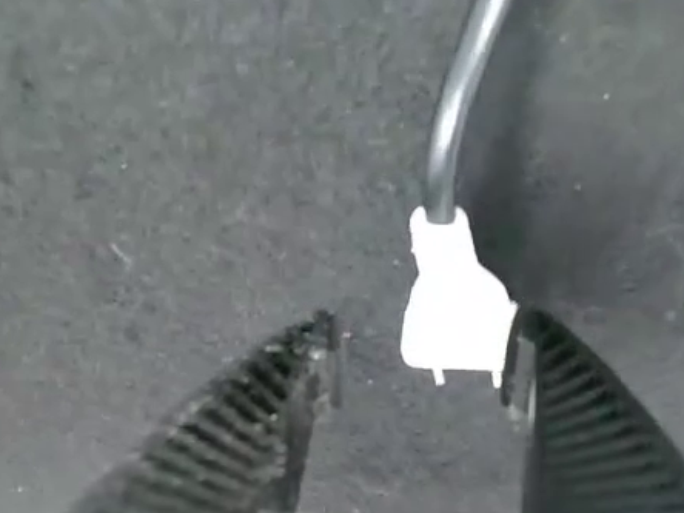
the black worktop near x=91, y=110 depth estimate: 135 mm
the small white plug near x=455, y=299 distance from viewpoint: 123 mm
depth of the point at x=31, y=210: 151 mm
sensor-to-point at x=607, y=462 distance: 91 mm
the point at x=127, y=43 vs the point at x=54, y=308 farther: the point at x=54, y=308
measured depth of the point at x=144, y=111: 133 mm
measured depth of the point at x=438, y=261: 121 mm
